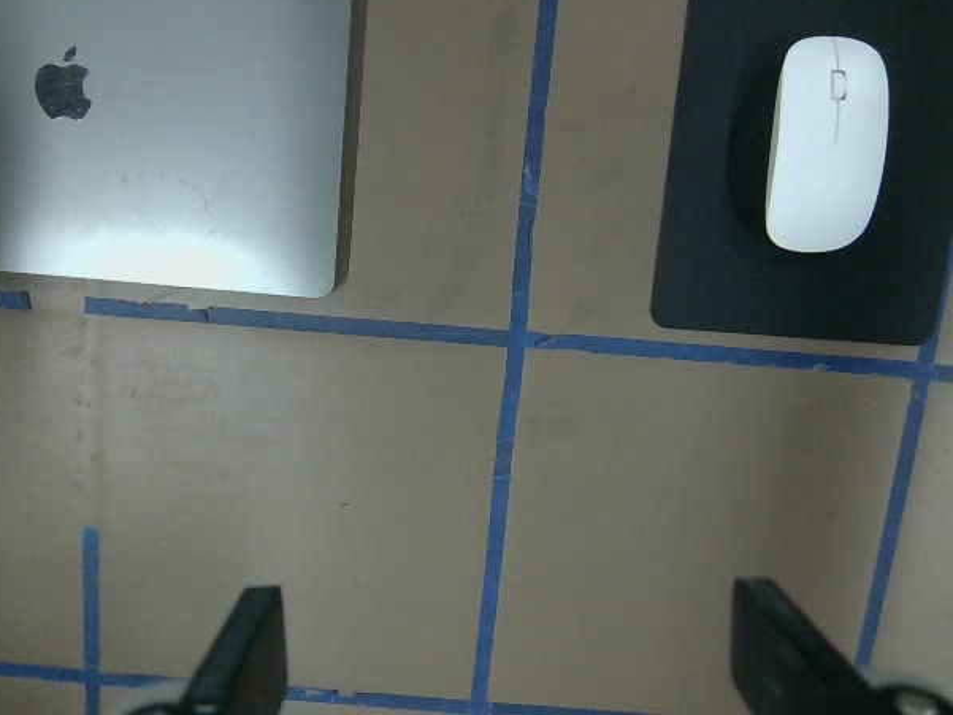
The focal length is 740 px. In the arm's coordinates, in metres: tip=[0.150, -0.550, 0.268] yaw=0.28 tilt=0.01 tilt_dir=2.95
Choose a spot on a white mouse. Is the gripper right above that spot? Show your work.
White mouse: at (831, 119)
Going straight down, the gripper lands at: (474, 383)
Offset right in the picture: about 0.186 m
Offset up in the picture: about 0.139 m
Picture right, in the arm's axes = (cos(yaw), sin(yaw)) = (cos(0.28), sin(0.28)) = (0.961, 0.276)
Picture up, in the arm's axes = (-sin(yaw), cos(yaw)) = (-0.276, 0.961)
Move = offset right * picture right + offset up * picture up = 0.186 * (0.961, 0.276) + 0.139 * (-0.276, 0.961) = (0.140, 0.185) m
New position = tip + move = (0.150, -0.550) + (0.140, 0.185) = (0.290, -0.365) m
Distance to move = sqrt(0.140^2 + 0.185^2) = 0.232 m
Lined up (within 0.02 m)? 0.232 >= 0.02, so no
